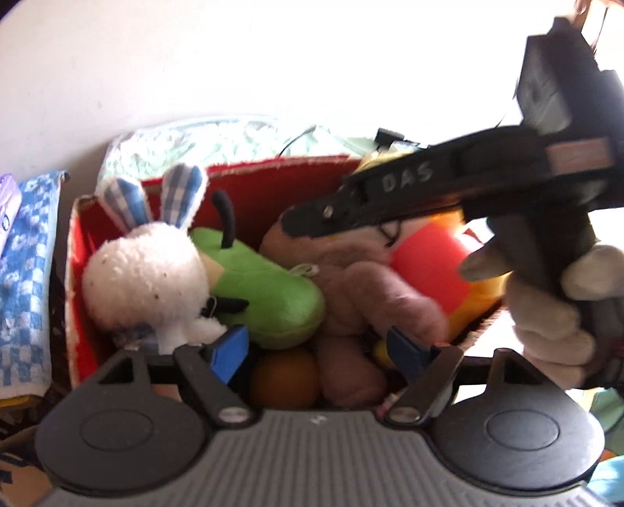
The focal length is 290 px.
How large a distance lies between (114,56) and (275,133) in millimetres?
379

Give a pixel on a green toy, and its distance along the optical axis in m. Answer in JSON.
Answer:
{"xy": [269, 296], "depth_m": 0.162}

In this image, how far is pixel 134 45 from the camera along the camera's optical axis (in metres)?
0.333

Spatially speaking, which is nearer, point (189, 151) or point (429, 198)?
point (429, 198)

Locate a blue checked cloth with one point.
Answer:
[23, 273]

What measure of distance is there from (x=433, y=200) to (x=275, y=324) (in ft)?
0.354

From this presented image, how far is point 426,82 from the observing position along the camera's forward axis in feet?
2.317

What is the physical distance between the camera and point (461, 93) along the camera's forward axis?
791 millimetres

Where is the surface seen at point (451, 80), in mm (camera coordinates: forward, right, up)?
(730, 413, 573)

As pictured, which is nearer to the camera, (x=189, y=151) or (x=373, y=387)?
(x=373, y=387)

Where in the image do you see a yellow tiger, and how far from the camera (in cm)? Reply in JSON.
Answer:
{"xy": [433, 269], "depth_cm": 19.9}

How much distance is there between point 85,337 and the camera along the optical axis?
112 millimetres

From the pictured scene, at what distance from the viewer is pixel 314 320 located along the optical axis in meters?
0.173

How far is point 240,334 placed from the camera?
0.413 ft

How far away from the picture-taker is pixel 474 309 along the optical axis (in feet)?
0.611

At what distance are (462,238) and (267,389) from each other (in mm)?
180

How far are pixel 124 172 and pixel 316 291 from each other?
0.399 metres

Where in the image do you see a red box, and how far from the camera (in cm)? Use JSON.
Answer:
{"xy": [273, 183], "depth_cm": 23.2}

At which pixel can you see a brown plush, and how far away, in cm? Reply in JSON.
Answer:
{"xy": [367, 296], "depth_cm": 17.4}

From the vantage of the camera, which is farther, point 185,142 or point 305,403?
point 185,142

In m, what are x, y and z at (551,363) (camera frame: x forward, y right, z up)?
(0.104, 0.115, -0.052)

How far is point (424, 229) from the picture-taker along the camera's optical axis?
8.31 inches
